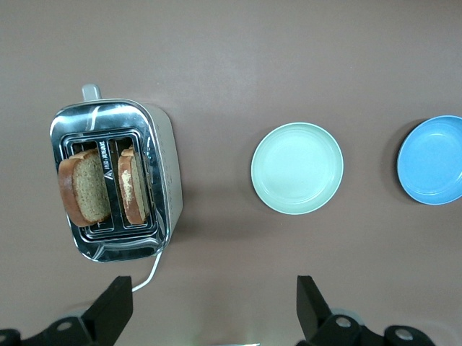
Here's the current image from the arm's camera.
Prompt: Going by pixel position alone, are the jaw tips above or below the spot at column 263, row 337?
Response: above

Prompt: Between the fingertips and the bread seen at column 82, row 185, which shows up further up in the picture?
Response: the bread seen at column 82, row 185

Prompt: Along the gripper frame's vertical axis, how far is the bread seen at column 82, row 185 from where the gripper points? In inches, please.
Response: up 1.2 inches

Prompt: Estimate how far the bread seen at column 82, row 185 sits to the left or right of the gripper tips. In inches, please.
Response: left 7.8 inches

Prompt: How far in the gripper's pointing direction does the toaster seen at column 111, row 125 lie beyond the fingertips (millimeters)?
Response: 242 millimeters

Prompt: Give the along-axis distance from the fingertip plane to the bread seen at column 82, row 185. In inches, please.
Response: 8.8 inches

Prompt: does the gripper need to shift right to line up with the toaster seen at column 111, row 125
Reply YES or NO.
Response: NO

